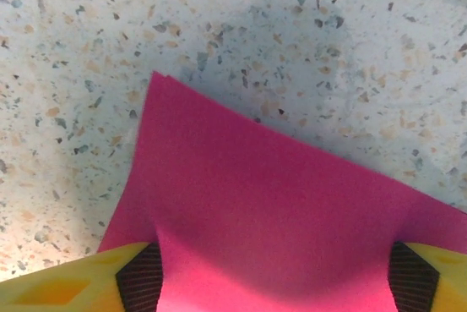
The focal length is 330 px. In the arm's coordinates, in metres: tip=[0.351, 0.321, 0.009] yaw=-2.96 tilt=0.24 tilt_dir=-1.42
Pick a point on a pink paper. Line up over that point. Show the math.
Pink paper: pixel (276, 232)
Where the gripper would land: (276, 259)
Gap right in the image ~ 0.001 m
Gap up in the image ~ 0.010 m
Image right, in the arm's axes = (cos(yaw), sin(yaw)) = (cos(-2.96), sin(-2.96)) = (-0.984, -0.181)
Image up, in the arm's axes = (-sin(yaw), cos(yaw)) = (0.181, -0.984)
Move = gap right * image right + gap up * image up = 0.001 * (-0.984, -0.181) + 0.010 * (0.181, -0.984) = (0.001, -0.010) m
Goal = tip + move = (0.351, 0.321) + (0.001, -0.010) = (0.352, 0.311) m
Length of the move = sqrt(0.001**2 + (-0.010)**2) = 0.010 m
Already lined up (within 0.02 m)? 0.010 < 0.02, so yes
